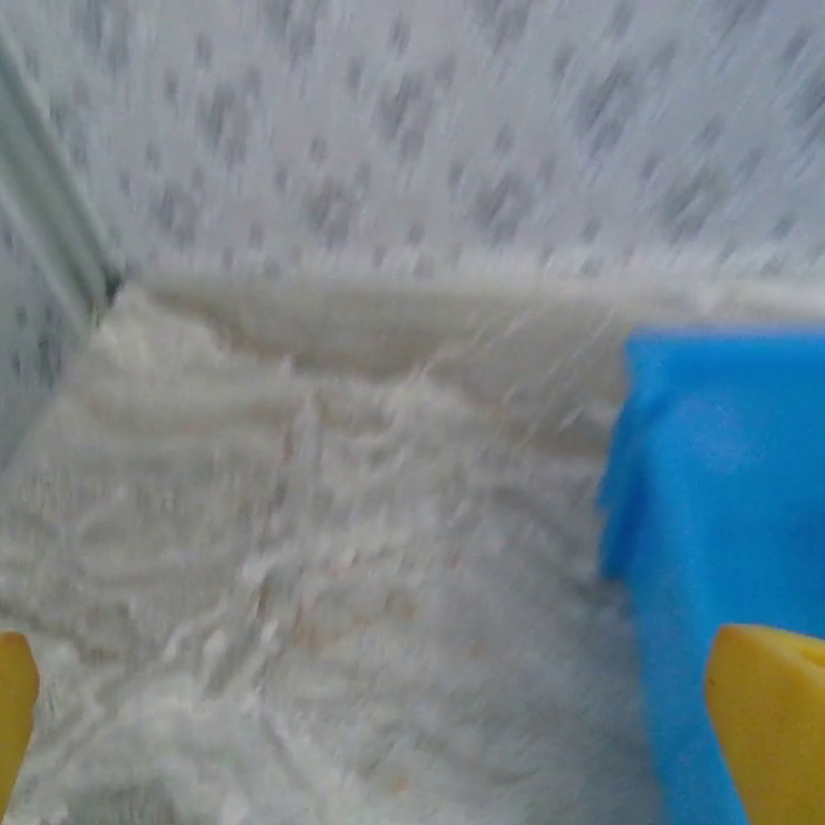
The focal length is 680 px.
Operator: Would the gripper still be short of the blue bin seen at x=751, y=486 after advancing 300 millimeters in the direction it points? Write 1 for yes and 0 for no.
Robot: 0
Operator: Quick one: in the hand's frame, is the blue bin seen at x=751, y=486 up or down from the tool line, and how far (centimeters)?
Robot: down by 8.2 centimeters
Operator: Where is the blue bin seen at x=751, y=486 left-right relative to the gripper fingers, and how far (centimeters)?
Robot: right by 16.9 centimeters
